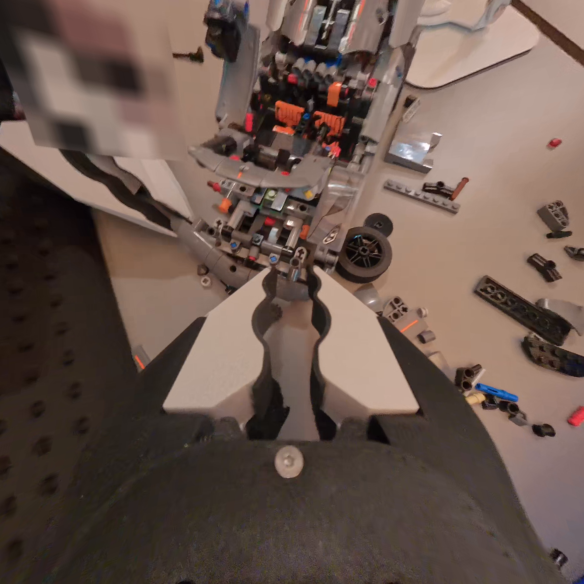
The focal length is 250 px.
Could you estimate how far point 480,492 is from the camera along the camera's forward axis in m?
0.05

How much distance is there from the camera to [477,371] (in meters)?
0.17

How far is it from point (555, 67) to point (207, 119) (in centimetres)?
36.2

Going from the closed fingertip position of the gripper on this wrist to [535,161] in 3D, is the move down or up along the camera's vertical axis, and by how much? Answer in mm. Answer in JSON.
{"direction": "up", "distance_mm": 102}

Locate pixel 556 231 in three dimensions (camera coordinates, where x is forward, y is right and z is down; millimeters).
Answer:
(196, 211, -48)

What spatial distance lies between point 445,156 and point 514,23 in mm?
205

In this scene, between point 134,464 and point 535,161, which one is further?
point 535,161

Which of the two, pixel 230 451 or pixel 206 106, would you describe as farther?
pixel 206 106

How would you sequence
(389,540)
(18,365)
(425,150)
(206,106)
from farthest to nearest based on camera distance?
(206,106)
(425,150)
(18,365)
(389,540)

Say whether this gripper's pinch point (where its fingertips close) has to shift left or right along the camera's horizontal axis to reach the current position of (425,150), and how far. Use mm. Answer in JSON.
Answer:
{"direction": "right", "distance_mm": 117}

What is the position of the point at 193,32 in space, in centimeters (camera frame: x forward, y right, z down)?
(27.9, -11.2, -29.6)

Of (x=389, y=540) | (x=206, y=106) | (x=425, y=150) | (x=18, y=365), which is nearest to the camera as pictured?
(x=389, y=540)

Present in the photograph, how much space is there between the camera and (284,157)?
0.536 ft

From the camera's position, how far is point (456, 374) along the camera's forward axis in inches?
6.65

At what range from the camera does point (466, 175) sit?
0.22 metres

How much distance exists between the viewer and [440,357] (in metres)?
0.17

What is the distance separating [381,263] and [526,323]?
0.363ft

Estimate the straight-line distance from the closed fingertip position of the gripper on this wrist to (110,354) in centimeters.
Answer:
13.4

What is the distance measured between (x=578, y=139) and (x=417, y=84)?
156 mm

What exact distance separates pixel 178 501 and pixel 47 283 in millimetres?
203

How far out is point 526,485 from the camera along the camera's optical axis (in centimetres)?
15.0

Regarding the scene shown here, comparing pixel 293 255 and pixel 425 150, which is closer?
pixel 293 255

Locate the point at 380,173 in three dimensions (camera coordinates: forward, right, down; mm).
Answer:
(220, 80, -107)

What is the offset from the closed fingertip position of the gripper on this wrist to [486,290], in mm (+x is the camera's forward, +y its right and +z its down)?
(30, 145, 14)

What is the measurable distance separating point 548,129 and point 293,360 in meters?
0.32

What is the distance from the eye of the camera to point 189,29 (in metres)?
0.28

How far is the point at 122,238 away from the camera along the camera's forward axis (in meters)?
0.20
